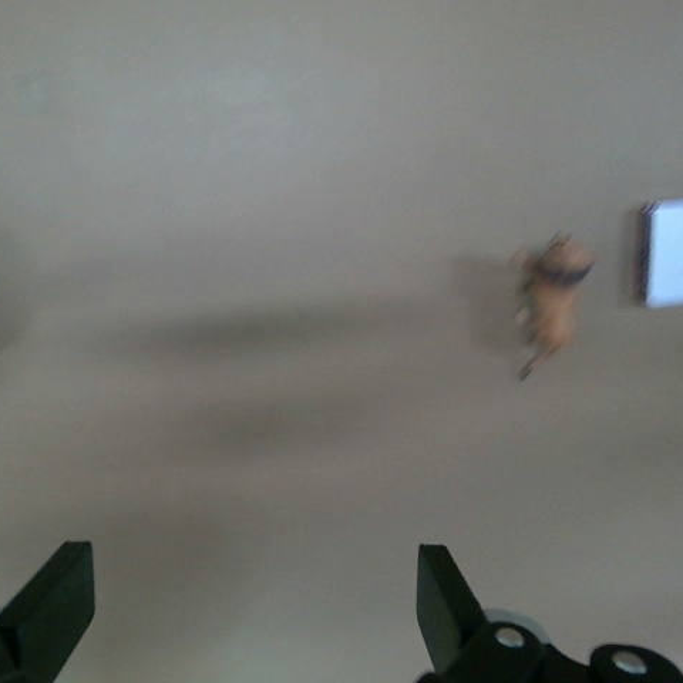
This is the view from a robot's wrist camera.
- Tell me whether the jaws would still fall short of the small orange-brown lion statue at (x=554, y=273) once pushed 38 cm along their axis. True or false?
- False.
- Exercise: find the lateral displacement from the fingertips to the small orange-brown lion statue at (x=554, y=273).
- Right 22.1 cm.
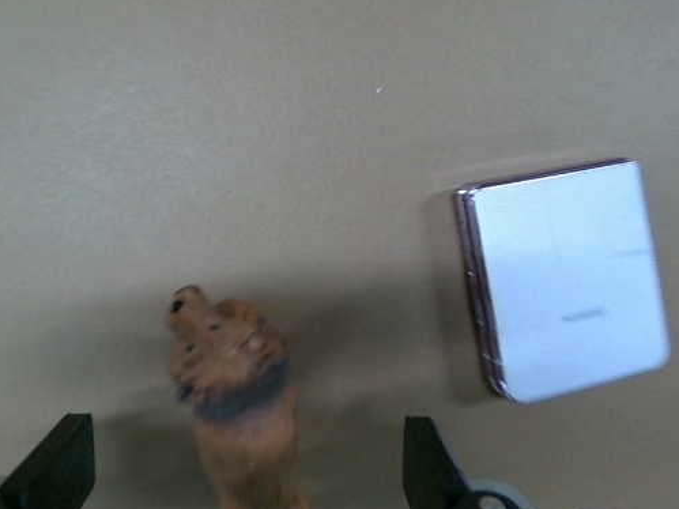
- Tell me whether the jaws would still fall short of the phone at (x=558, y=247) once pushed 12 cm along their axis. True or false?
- False.
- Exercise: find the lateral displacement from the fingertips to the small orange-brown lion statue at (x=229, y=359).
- Left 0.5 cm.
